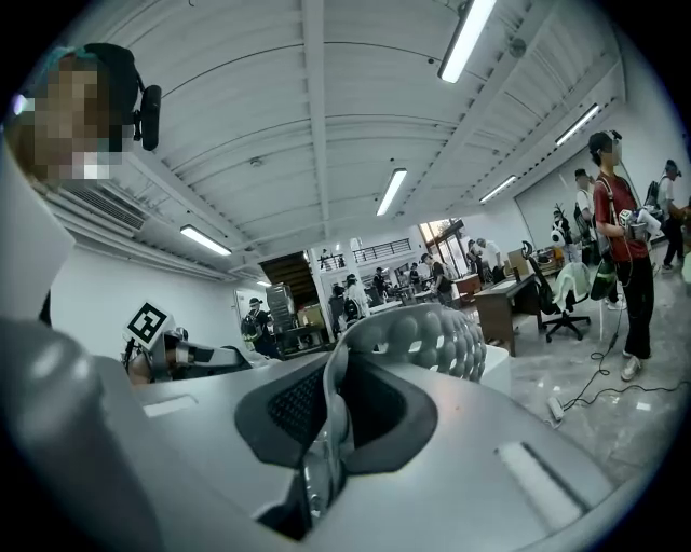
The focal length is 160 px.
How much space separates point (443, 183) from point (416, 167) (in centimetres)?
84.3

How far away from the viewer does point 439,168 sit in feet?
6.348

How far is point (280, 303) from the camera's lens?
319.0cm

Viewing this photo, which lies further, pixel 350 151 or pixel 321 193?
pixel 321 193

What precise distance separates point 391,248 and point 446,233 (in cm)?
149.8

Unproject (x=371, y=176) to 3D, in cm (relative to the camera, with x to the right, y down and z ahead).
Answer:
(37.0, -136.2, 210.3)

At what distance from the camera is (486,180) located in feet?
7.940

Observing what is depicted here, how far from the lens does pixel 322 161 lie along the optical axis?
1.552 meters

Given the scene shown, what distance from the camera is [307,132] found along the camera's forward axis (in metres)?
1.256

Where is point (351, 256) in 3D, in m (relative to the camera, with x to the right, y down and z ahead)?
(0.121, -0.350, 3.455)

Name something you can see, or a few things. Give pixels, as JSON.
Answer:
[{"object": "mat", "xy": [438, 334]}]

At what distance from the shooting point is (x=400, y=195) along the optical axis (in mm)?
2713

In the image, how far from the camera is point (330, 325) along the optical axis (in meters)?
3.227

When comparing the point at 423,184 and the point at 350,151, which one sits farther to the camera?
the point at 423,184

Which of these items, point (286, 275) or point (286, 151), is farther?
point (286, 275)

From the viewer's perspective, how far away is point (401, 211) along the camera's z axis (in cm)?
326.0

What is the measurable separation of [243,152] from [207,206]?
0.958 metres

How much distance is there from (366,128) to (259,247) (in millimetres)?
2825
